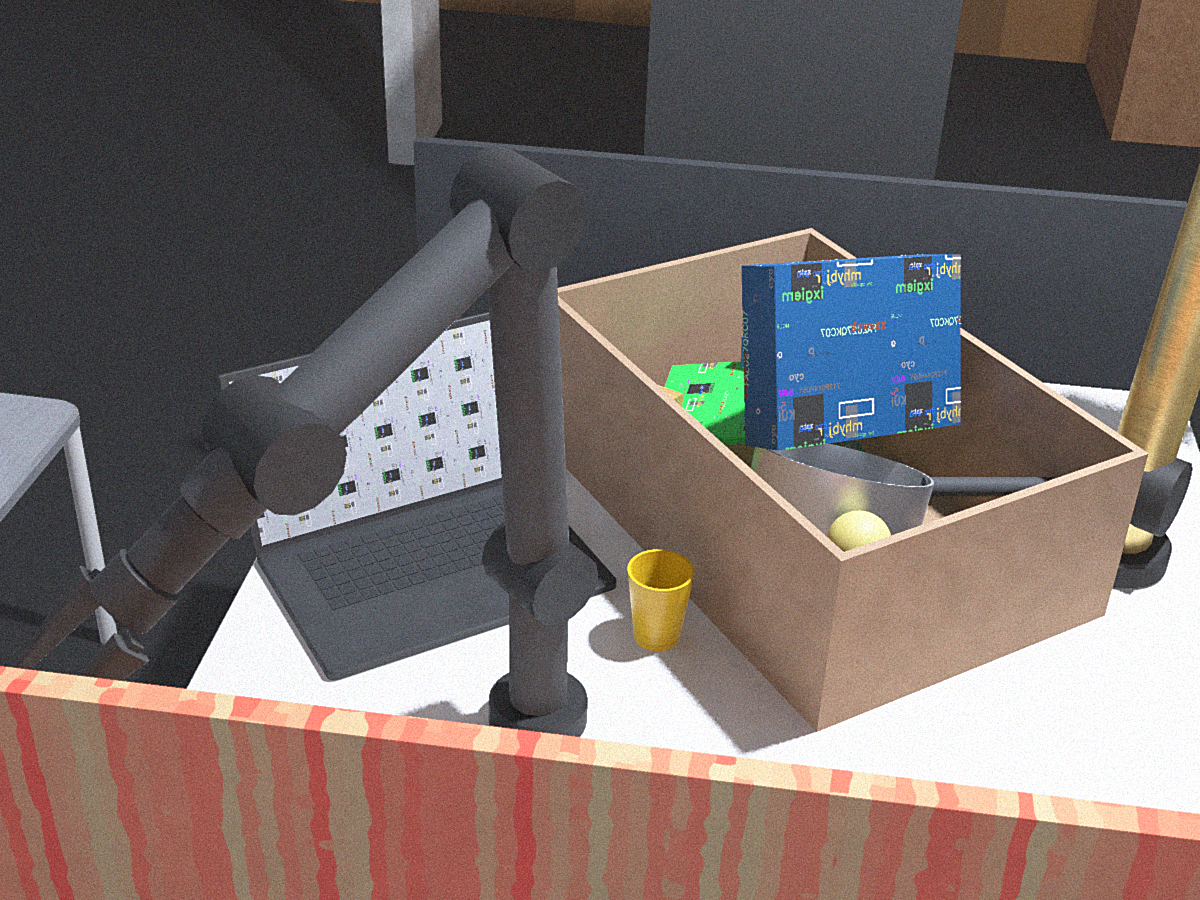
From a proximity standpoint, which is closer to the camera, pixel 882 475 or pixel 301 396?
pixel 301 396

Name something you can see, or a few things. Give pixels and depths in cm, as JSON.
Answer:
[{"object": "cup", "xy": [659, 597], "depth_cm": 164.7}]

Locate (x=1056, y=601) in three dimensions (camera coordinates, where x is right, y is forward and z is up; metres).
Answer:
(0.495, 1.708, -0.164)

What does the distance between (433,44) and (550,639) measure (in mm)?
3178

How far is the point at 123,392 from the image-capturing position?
3320 millimetres

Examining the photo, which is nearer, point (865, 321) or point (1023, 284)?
point (865, 321)

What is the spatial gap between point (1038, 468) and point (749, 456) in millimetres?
380

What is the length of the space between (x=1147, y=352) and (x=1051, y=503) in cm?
24.3

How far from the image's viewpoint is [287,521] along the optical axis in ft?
5.94

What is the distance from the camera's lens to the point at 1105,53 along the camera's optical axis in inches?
191.06

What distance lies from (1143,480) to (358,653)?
884 mm

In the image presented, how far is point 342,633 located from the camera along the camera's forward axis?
5.552ft

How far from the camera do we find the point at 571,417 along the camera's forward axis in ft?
6.35

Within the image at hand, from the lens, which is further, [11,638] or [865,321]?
[11,638]

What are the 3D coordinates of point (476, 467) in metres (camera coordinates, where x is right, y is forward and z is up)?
(-0.150, 1.911, -0.021)

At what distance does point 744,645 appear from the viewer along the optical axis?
5.554ft

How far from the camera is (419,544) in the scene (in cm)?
182.7

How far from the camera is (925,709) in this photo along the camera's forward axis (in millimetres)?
1638
